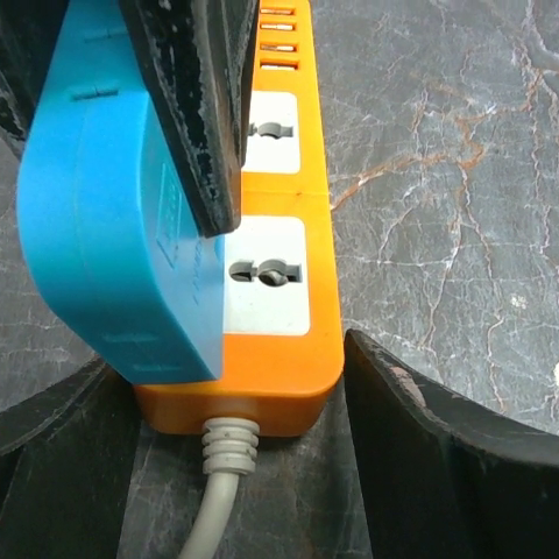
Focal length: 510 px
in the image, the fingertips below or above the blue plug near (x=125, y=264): below
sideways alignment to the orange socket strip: right by 0.9 centimetres
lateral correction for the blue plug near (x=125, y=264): left
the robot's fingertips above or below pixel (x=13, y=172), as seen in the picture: below
